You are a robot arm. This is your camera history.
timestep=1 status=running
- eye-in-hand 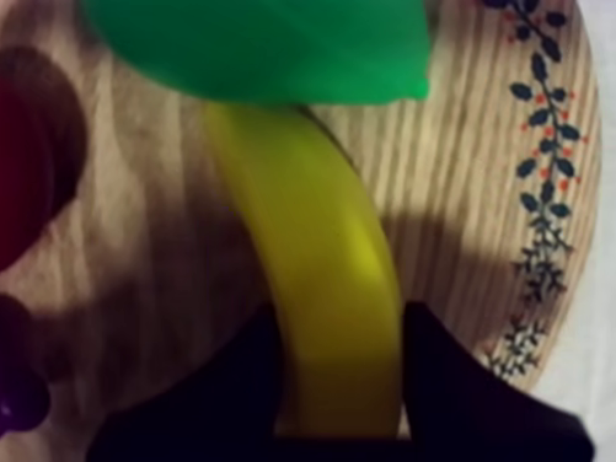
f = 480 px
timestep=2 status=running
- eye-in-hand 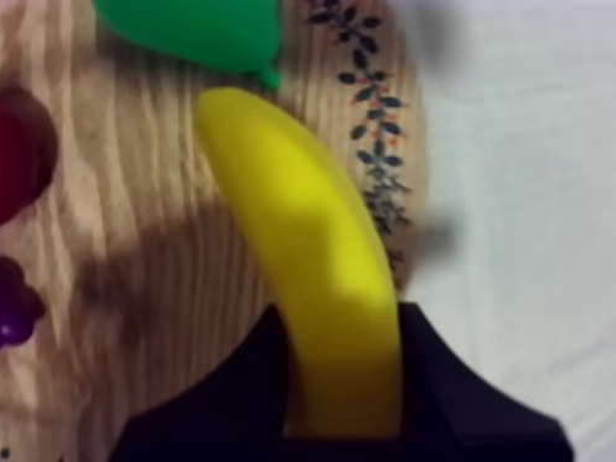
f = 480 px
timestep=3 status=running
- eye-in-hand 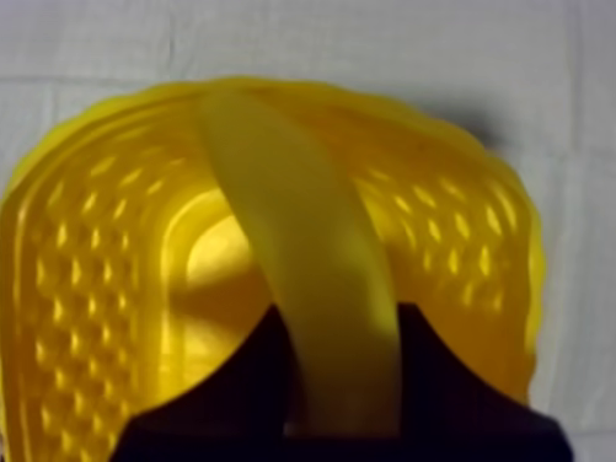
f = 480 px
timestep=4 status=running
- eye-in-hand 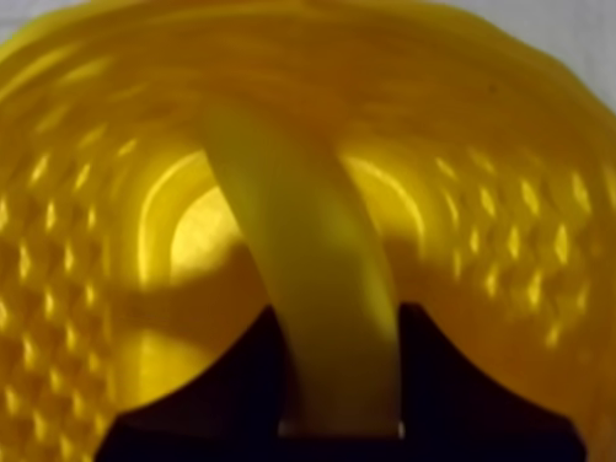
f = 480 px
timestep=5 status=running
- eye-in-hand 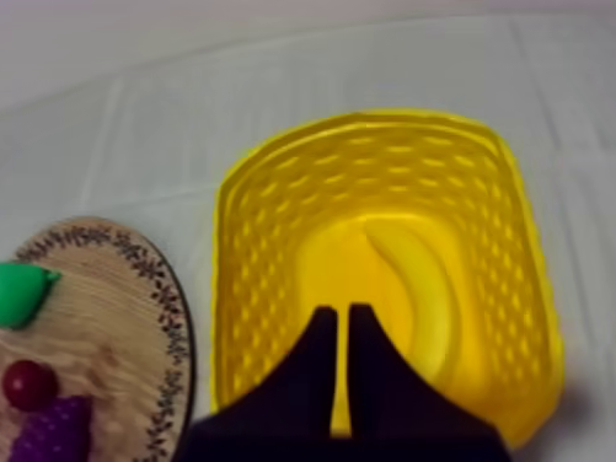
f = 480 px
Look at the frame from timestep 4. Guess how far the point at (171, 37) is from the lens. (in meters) 0.101 meters
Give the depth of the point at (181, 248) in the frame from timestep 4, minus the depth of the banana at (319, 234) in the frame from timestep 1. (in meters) 0.085 meters
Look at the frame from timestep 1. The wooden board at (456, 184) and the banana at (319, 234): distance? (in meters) 0.046 meters
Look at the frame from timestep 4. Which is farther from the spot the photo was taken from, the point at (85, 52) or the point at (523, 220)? The point at (523, 220)
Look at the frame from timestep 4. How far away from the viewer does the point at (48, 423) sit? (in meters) 0.139 meters
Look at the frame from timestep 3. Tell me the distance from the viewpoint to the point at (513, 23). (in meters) 0.249 meters
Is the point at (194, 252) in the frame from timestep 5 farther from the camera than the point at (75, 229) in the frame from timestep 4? Yes
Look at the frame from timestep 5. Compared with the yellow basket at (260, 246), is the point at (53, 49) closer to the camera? No
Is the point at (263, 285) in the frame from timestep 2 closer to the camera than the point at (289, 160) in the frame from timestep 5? Yes
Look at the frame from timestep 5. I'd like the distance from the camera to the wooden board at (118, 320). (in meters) 0.390 meters
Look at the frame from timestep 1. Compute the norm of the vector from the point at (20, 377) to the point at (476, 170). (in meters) 0.137 meters
